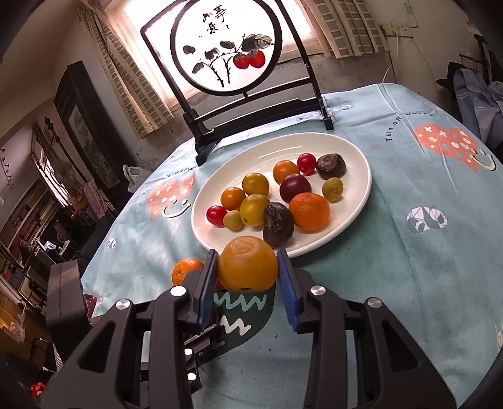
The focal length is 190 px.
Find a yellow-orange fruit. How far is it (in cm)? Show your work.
Position in the image: (248, 265)
Edges: (247, 235), (248, 291)
Apparent span = √((248 − 247)² + (291 − 235)²) = 56 px
True span ≈ 3.4 cm
Depth = focal length × true span ÷ apparent span = 190 × 3.4 ÷ 56 = 11.5 cm
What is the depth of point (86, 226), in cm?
250.0
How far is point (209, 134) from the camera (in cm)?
52.3
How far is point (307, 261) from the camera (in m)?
0.19
